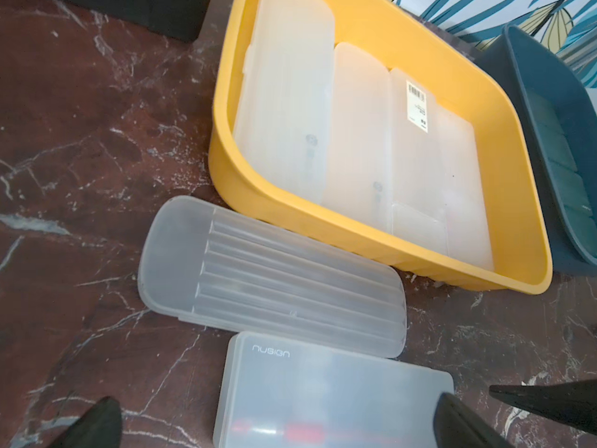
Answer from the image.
Please tell me whether the surface at <222, 416> or the surface at <241, 49> is farther from the camera.

I'd go with the surface at <241, 49>.

Which is more close to camera, the ribbed case seen at <270, 284> or the surface at <15, 339>?

The surface at <15, 339> is closer.

please estimate depth for the surface at <273, 341>

Its depth is about 0.211 metres.

How far away does the smooth case seen at <329, 417> sit from the point where this was shot?

0.218 metres.

distance from camera to the surface at <275, 352>?

About 0.210 metres.

I'd like the distance from the camera to the surface at <461, 359>.

It's 0.332 metres away.

How far off is the surface at <500, 31> from whoever took this picture?

It's roughly 0.635 metres from the lens.

